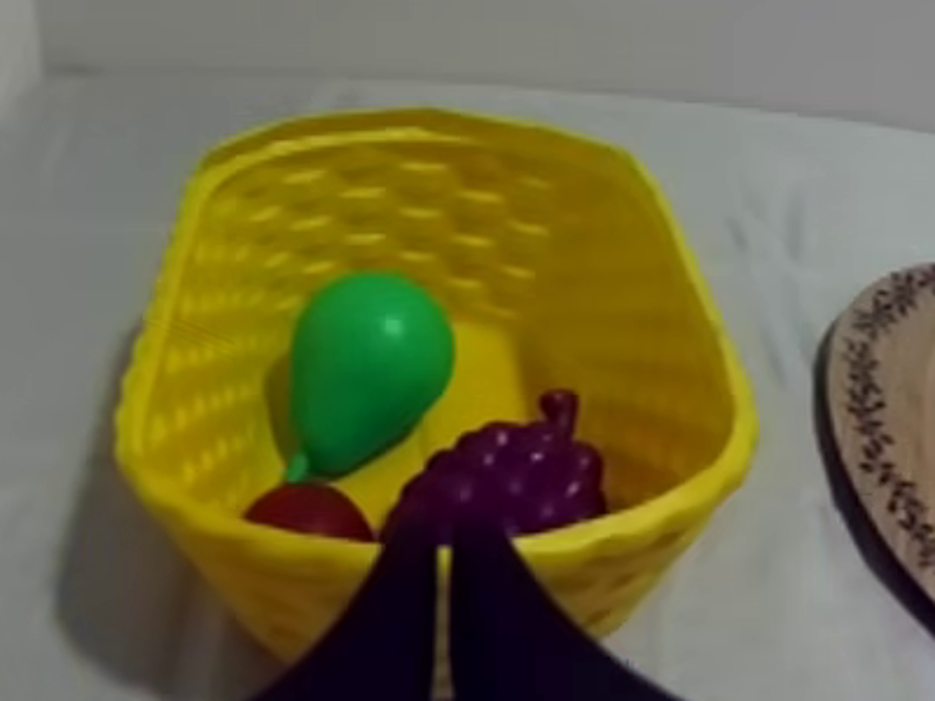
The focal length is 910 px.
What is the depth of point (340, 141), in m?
0.380
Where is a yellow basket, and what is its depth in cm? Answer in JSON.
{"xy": [501, 209], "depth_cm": 40.1}
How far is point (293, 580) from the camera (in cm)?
22.3
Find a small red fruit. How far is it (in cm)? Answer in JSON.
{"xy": [305, 508], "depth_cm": 29.1}
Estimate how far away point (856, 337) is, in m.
0.445
